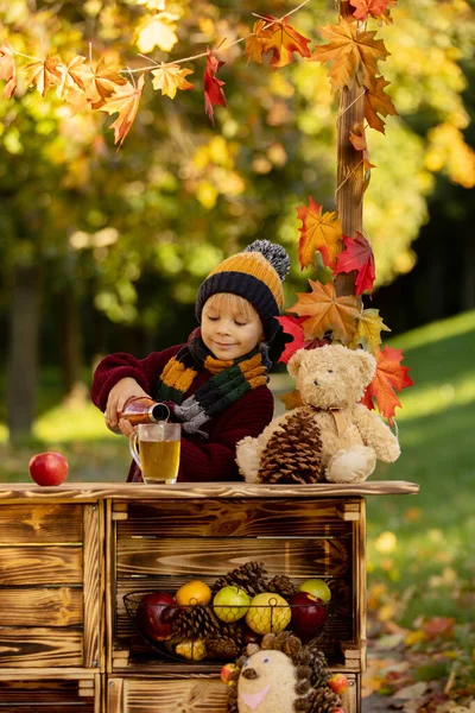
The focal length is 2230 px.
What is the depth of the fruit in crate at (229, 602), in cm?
591.5
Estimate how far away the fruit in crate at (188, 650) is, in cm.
592.2
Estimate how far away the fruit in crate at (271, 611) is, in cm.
590.4
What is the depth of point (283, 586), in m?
6.059
